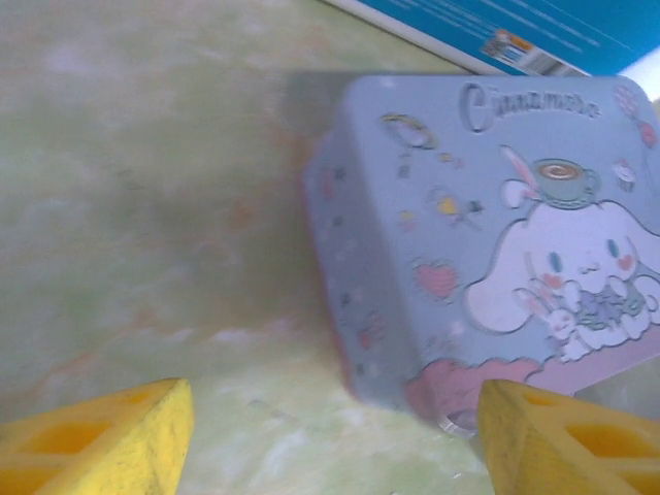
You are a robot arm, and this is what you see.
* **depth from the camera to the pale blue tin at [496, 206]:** 15.3 centimetres.
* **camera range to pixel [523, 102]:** 17.2 centimetres.
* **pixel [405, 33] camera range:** 25.3 centimetres.
